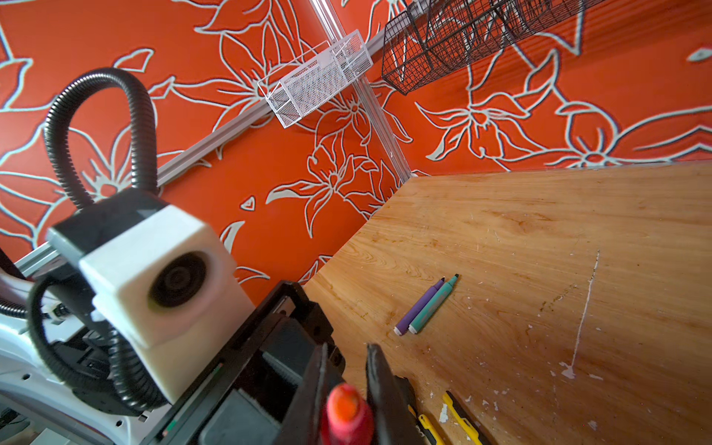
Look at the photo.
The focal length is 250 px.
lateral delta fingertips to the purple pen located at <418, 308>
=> 4.8 in right
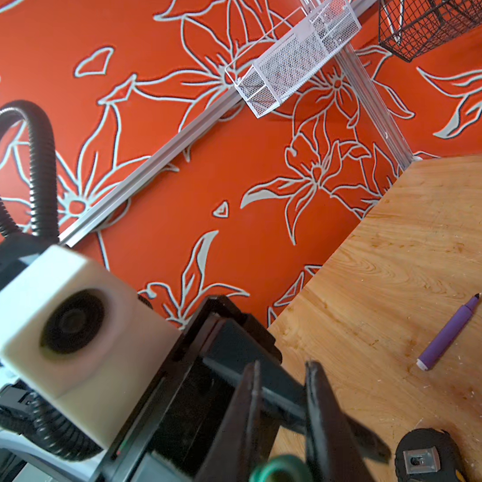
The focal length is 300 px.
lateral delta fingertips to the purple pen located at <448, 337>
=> 8.6 in right
